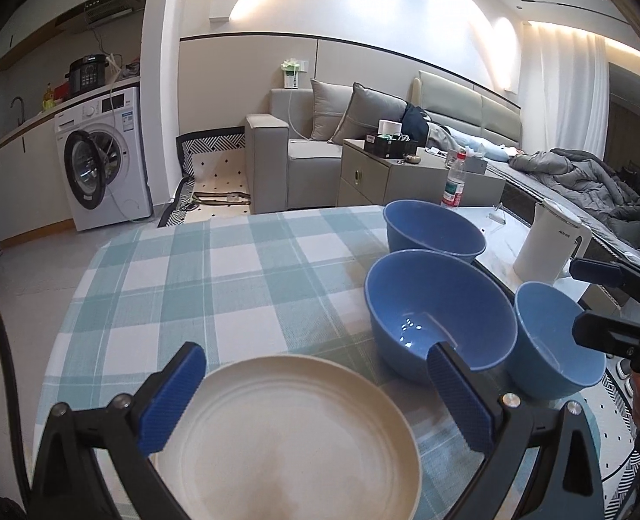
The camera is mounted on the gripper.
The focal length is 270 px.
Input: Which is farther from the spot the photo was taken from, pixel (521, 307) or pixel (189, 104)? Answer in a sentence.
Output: The farther one is pixel (189, 104).
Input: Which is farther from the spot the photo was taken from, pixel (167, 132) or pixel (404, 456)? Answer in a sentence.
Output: The farther one is pixel (167, 132).
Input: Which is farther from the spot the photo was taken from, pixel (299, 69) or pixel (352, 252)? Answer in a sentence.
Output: The farther one is pixel (299, 69).
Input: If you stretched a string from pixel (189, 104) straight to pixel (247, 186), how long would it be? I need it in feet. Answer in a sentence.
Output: I'd say 2.7 ft.
